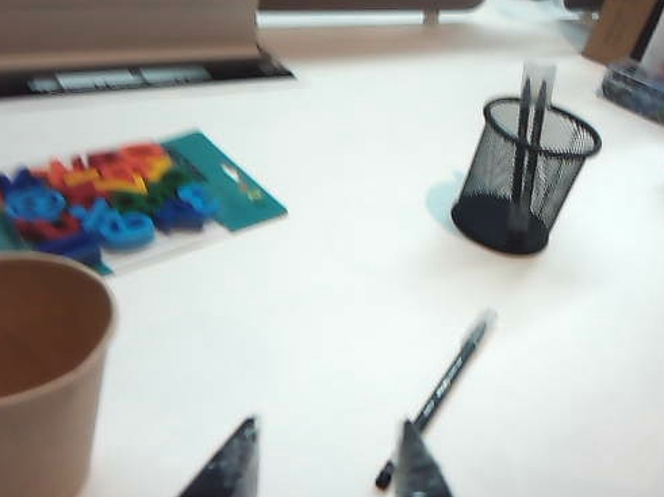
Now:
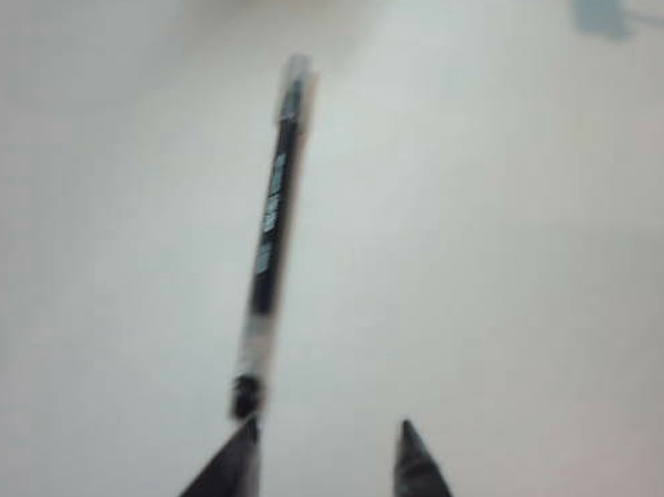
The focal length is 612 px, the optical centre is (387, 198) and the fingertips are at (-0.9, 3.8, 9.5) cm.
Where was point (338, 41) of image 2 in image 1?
[517, 315]
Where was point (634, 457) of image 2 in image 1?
out of view
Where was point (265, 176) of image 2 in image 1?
[446, 366]
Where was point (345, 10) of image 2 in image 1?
[527, 299]
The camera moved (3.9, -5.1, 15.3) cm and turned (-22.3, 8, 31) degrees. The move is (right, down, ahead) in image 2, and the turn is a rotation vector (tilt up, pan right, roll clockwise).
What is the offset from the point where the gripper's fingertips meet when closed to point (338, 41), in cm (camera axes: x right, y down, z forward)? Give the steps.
In image 1: (517, 315)
Lens distortion: small
Corrected for the turn = (517, 315) rotated by (22.3, -8, -31) degrees = (412, 24)
Shift in x = 412 − 338 = 74 px
Pixels from centre = 412 − 387 = 25 px
Depth = (focal length × move right − pixels from centre × move ahead) / shift = (612 × 3.9 − 25 × 15.3) / 74 = (2386.8 − 382.5) / 74 = 2004.3 / 74 = 27.1 cm
Right of the camera = (x − centre x) × depth / focal length = (338 − 387) × 27.1 / 612 = -2.2 cm
Down from the camera = (y − centre y) × depth / focal length = (41 − 198) × 27.1 / 612 = -7.0 cm
Offset = (right, down, depth) − fingertips = (-2.2, -7.0, 27.1) − (-0.9, 3.8, 9.5) = (-1.3, -10.8, 17.6) cm
Between the fingers? no
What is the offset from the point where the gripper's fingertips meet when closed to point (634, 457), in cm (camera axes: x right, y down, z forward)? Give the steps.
In image 1: out of view, so can't triangulate
Estimated depth ≈ 16.6 cm
Right of the camera = (x − centre x) × depth / focal length = (634 − 387) × 16.6 / 612 = 6.7 cm
Down from the camera = (y − centre y) × depth / focal length = (457 − 198) × 16.6 / 612 = 7.0 cm
Offset = (right, down, depth) − fingertips = (6.7, 7.0, 16.6) − (-0.9, 3.8, 9.5) = (7.6, 3.2, 7.1) cm
Between the fingers? no
